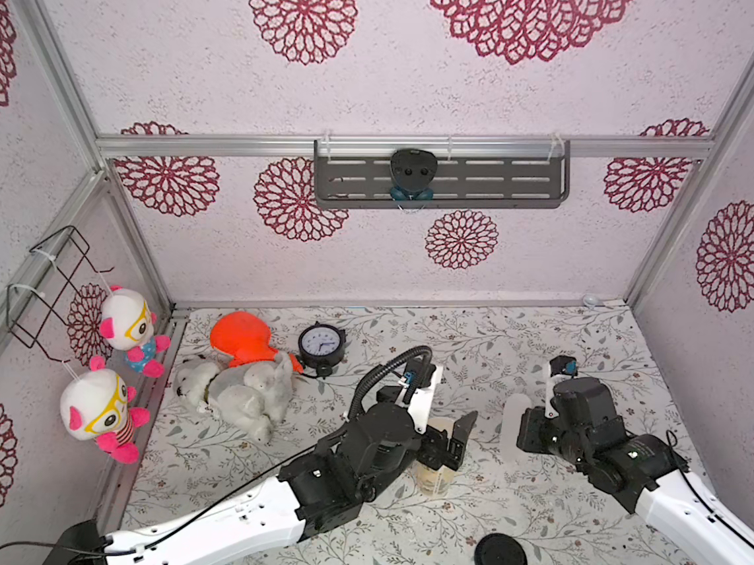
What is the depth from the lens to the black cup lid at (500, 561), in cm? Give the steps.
Opposite edges: (473, 561), (527, 561)
Actual span ~ 9.3 cm
Span in the image = 527 - 473 = 54 px
Focal length ~ 490 px
Distance = focal length * actual span / span in the image = 490 * 9.3 / 54 = 84.4 cm
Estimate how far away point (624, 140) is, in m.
0.949
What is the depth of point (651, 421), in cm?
102.6
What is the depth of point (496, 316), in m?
1.230
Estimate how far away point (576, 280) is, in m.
1.245
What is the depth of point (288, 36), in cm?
81.7
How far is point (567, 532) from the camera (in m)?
0.880
